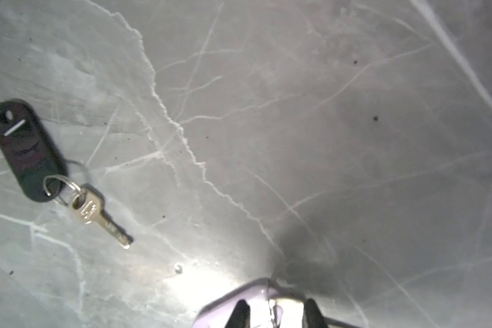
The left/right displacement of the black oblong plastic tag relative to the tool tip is 114 mm left.
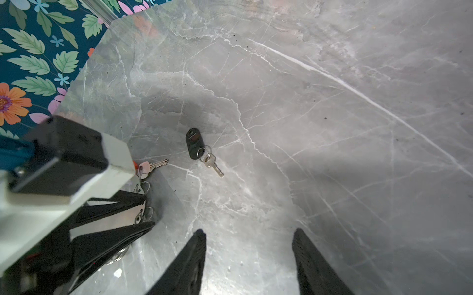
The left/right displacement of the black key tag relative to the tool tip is 69 mm left.
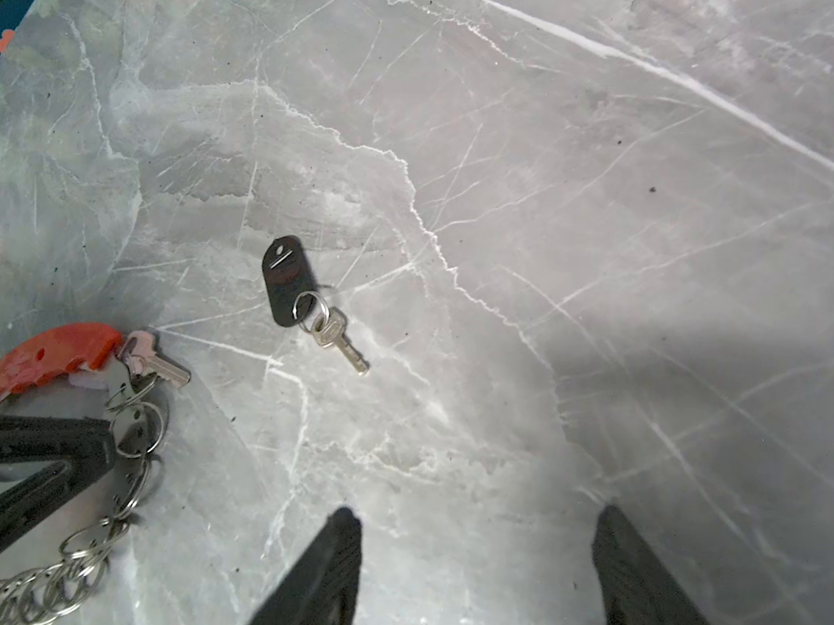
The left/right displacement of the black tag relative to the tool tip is 86 mm left.
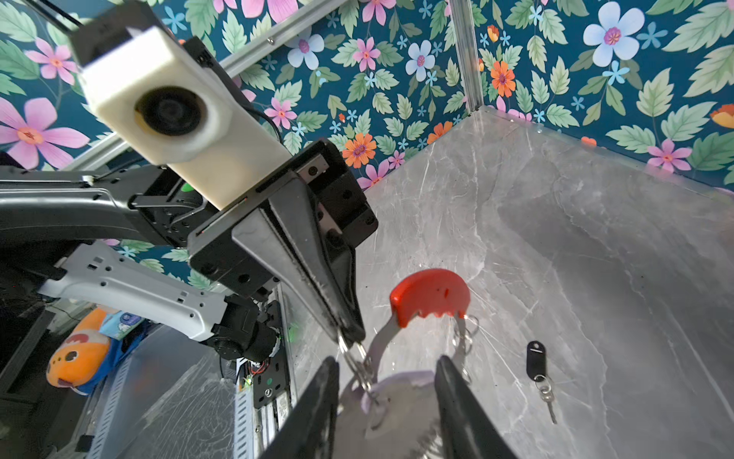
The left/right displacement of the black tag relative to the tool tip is 203 mm right.
